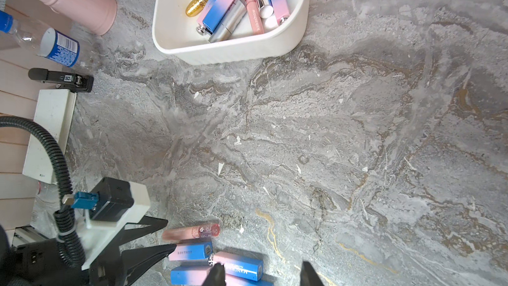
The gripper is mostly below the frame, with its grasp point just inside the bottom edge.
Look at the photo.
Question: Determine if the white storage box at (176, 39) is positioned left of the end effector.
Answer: yes

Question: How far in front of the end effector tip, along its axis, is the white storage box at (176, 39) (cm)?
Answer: 34.5 centimetres

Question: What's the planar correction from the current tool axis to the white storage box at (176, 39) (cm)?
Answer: 15.4 centimetres to the left, then 9.2 centimetres up

